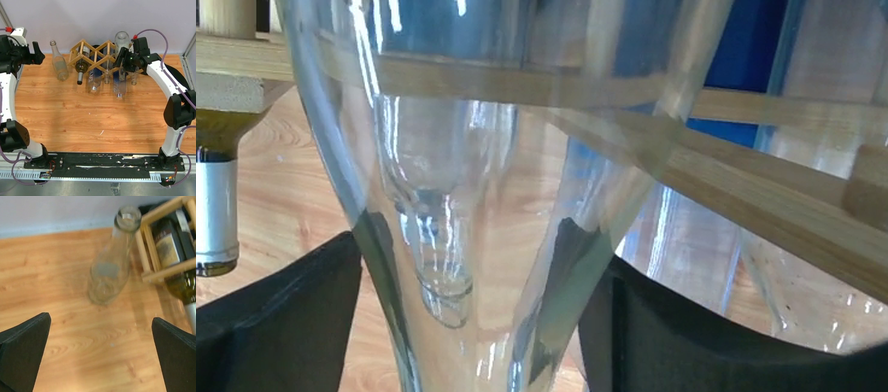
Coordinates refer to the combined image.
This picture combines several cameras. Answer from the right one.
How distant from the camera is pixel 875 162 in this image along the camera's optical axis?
6.7cm

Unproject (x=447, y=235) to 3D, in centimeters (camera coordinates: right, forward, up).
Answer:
(-1.7, 9.4, -0.7)

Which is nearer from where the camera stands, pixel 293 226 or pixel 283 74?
pixel 283 74

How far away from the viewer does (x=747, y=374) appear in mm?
52

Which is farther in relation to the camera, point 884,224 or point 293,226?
point 293,226

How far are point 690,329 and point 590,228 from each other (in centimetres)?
2.7

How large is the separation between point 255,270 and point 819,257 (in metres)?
0.573

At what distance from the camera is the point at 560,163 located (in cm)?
9.3

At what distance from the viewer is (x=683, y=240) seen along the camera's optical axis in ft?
1.009

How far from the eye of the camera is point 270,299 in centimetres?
8.9

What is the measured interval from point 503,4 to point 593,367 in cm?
8.1

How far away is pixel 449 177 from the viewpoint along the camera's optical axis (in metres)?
0.090

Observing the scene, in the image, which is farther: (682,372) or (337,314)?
(337,314)

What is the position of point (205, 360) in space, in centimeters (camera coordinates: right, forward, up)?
(-4.4, 6.4, -2.2)

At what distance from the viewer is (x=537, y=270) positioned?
99 millimetres

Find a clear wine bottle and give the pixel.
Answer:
[462,10]

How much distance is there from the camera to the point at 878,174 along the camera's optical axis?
0.219ft
